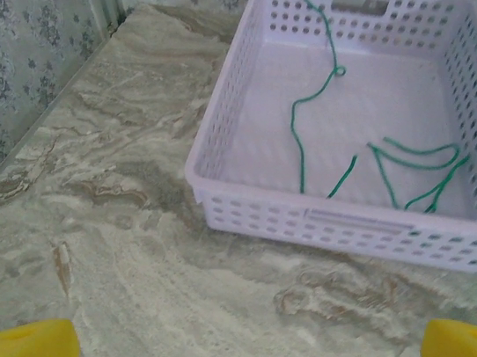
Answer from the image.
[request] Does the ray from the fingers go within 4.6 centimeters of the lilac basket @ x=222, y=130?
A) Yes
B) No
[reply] A
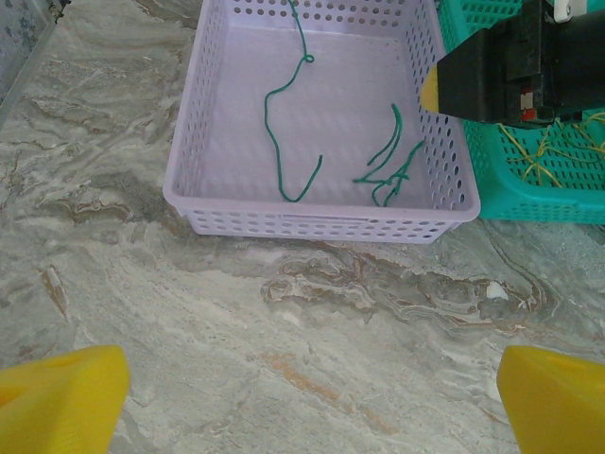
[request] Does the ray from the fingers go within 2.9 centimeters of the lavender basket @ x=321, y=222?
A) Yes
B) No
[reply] B
